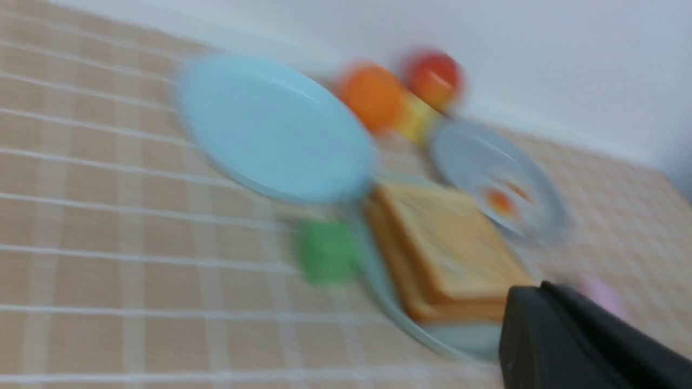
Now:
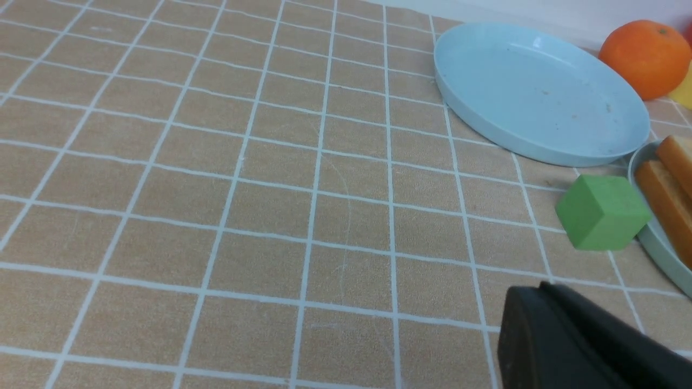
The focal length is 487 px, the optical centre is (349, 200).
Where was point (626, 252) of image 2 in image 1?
[347, 282]
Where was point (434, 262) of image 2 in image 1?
[174, 315]
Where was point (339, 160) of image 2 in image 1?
[81, 214]
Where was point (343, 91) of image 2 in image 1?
[93, 134]
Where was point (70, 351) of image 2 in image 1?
out of view
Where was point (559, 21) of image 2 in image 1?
[320, 61]
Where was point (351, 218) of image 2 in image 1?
[89, 278]
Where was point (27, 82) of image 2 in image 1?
out of view
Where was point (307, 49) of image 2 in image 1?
[54, 84]
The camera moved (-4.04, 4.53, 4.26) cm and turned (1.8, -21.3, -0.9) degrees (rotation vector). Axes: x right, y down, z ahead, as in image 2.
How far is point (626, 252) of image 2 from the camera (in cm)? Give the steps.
Same point in image 1: (347, 282)
Lens distortion: small
With the camera's turn undone = (347, 282) rotated by (-1.8, 21.3, 0.9) degrees = (536, 306)
Shift in x = 536 - 626 = -90 px
Pixels from centre = 536 - 349 = 187 px
Depth = (focal length · move right - pixels from centre · move ahead) / shift = (487 · (-4.04) - 187 · 4.26) / (-90) = (-1967.48 - 796.62) / (-90) = -2764.1 / (-90) = 30.7 cm
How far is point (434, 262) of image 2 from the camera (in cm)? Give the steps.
Same point in image 1: (174, 315)
Lens distortion: small
With the camera's turn undone = (174, 315) rotated by (-1.8, 21.3, 0.9) degrees = (360, 323)
Shift in x = 360 - 434 = -74 px
Pixels from centre = 360 - 349 = 11 px
Depth = (focal length · move right - pixels from centre · move ahead) / shift = (487 · (-4.04) - 11 · 4.26) / (-74) = (-1967.48 - 46.86) / (-74) = -2014.34 / (-74) = 27.2 cm
